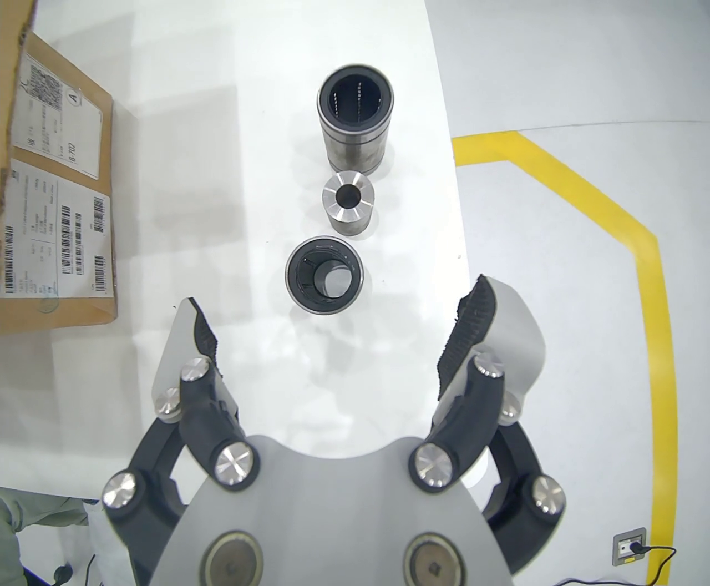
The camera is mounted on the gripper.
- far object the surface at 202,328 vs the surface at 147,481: The surface at 202,328.
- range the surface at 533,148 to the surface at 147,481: 1.087 meters.
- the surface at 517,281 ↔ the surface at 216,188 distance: 0.838 meters.
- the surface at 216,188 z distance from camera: 0.249 meters.
